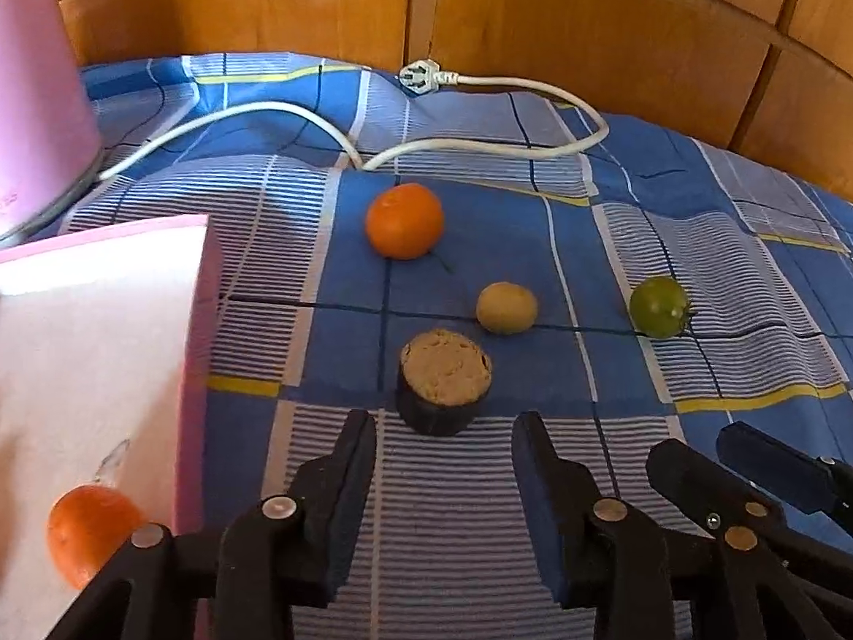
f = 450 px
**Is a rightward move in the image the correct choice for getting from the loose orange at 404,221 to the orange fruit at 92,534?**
no

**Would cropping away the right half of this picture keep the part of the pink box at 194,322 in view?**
yes

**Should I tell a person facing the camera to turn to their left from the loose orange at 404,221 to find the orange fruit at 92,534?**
no

